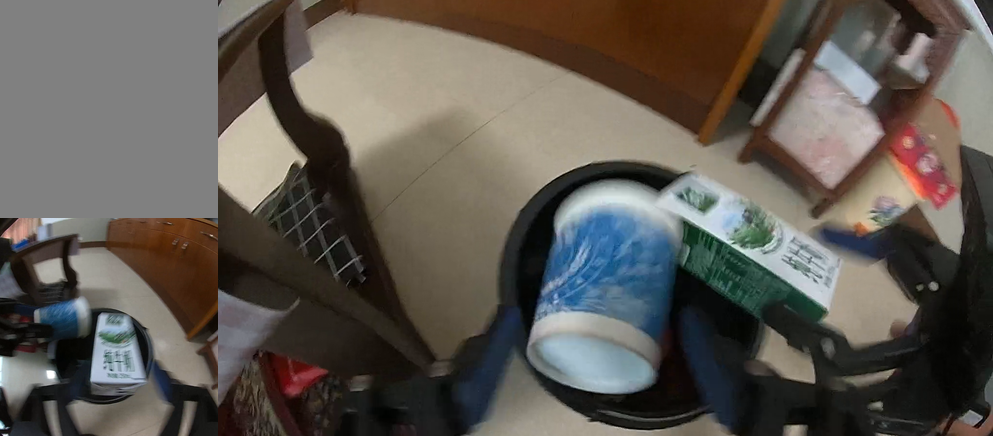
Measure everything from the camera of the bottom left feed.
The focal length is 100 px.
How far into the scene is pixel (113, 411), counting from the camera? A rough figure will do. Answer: 0.31 meters
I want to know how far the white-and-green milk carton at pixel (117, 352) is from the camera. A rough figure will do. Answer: 0.11 meters
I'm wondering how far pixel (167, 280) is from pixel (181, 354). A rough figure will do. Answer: 0.52 meters
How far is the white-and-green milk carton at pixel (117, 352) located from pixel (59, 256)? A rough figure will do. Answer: 0.70 meters
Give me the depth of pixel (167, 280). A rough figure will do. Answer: 0.61 meters
